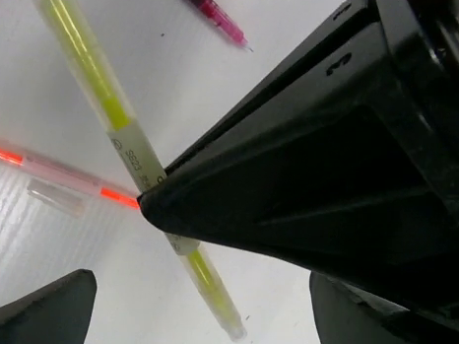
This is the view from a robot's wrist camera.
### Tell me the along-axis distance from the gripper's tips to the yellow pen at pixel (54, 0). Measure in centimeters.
2.5

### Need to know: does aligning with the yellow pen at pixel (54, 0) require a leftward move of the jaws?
Yes

